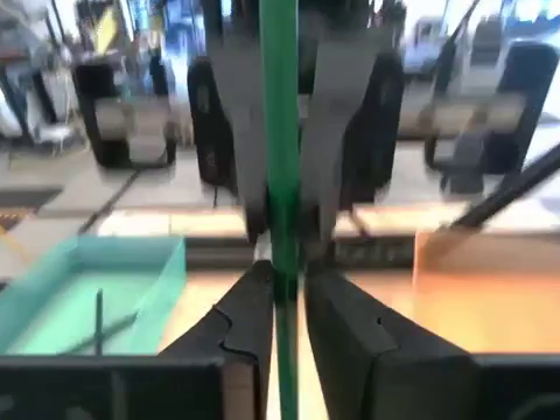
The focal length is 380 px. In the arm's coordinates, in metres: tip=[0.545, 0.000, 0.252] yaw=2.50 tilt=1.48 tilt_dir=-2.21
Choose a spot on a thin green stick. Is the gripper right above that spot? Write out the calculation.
Thin green stick: at (280, 139)
Spot straight below the gripper: (290, 279)
Gap right in the image ≈ 0.000 m
Gap up in the image ≈ -0.006 m, after correcting for the viewing angle (in raw pixels, the point is above the landing spot)
Image right, in the arm's axes = (cos(yaw), sin(yaw)) = (cos(2.50), sin(2.50)) = (-0.801, 0.598)
Image up, in the arm's axes = (-sin(yaw), cos(yaw)) = (-0.598, -0.801)
Move = gap right × image right + gap up × image up = 0.000 × (-0.801, 0.598) + (-0.006) × (-0.598, -0.801) = (0.004, 0.005) m
Goal = tip + move = (0.545, 0.000) + (0.004, 0.005) = (0.549, 0.005) m
Length of the move = √(0.004² + 0.005²) = 0.006 m
Lined up (within 0.02 m)? 0.006 < 0.02, so yes
